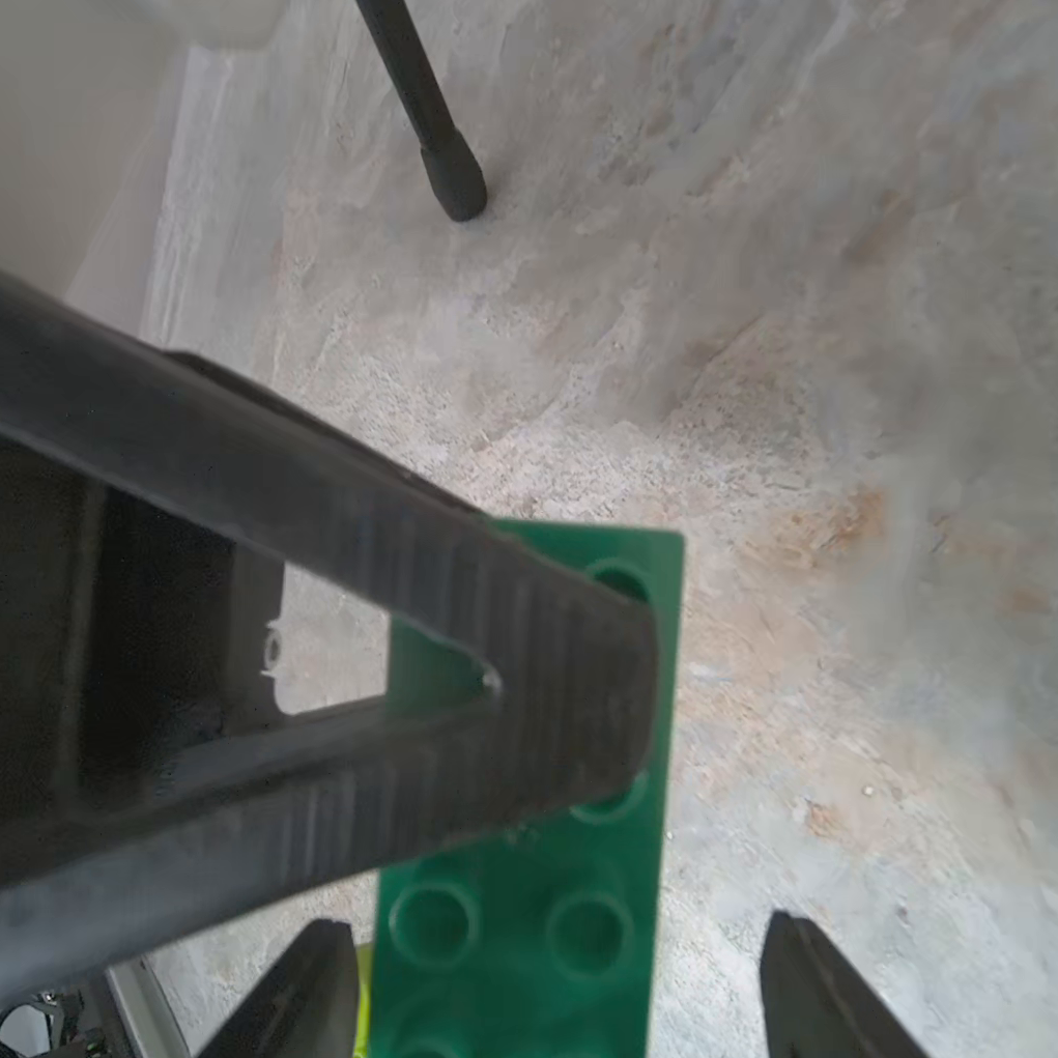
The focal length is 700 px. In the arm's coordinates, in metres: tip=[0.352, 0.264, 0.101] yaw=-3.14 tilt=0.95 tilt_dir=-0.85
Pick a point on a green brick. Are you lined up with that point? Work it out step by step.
Green brick: pixel (505, 1049)
Spot straight below the gripper: (558, 946)
Error right in the picture ≈ 0.004 m
Error up in the picture ≈ -0.006 m
Picture right, in the arm's axes = (cos(yaw), sin(yaw)) = (cos(-3.14), sin(-3.14)) = (-1.000, -0.002)
Picture up, in the arm's axes = (-sin(yaw), cos(yaw)) = (0.002, -1.000)
Move = error right * picture right + error up * picture up = 0.004 * (-1.000, -0.002) + (-0.006) * (0.002, -1.000) = (-0.004, 0.006) m
New position = tip + move = (0.352, 0.264) + (-0.004, 0.006) = (0.348, 0.270) m
Length of the move = sqrt((-0.004)^2 + 0.006^2) = 0.007 m
Lined up (within 0.02 m)? 0.007 < 0.02, so yes
